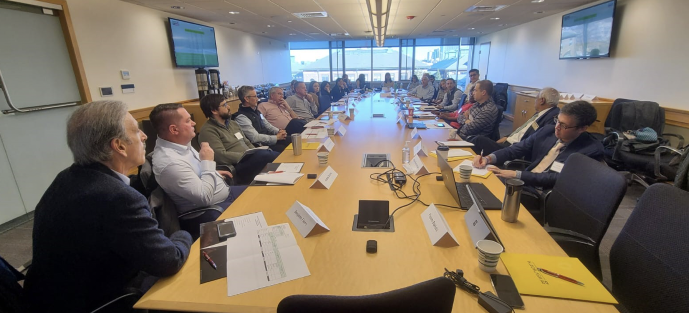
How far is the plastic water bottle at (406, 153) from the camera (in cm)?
230.9
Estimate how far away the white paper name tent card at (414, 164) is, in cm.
207.4
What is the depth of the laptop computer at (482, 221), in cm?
122.7
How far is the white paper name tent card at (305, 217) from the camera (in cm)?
136.4
